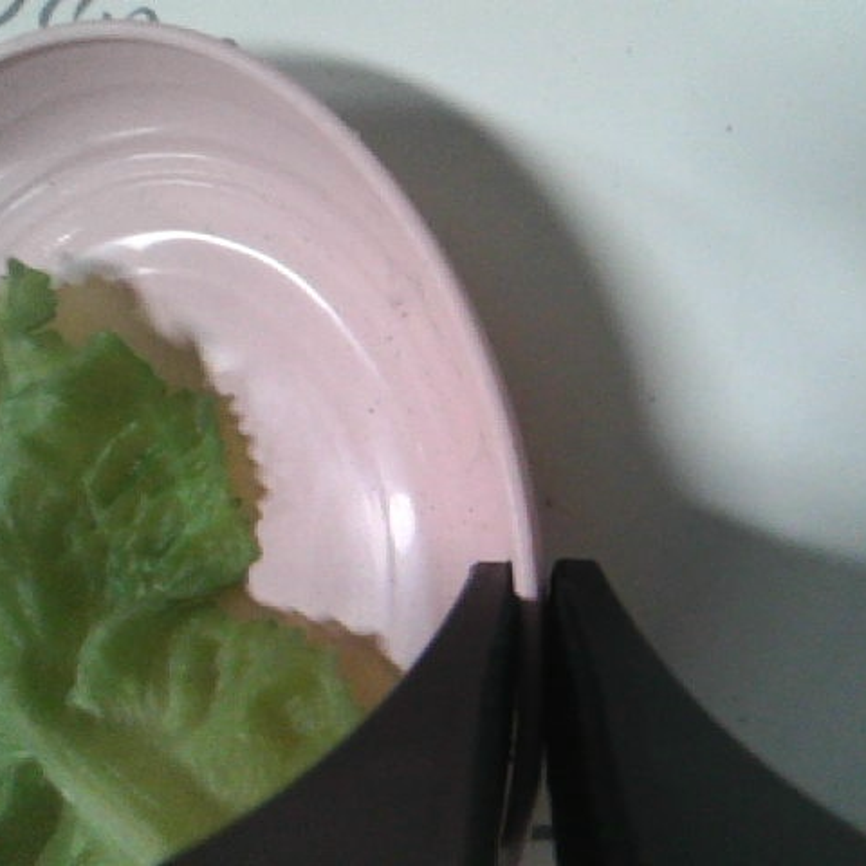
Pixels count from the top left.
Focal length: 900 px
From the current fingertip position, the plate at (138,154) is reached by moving 75 mm left, 54 mm up and 76 mm forward.
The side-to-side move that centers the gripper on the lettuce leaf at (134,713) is 68 mm left.
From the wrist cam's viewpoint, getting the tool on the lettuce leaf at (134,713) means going down.
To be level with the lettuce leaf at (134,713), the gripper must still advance 24 mm.
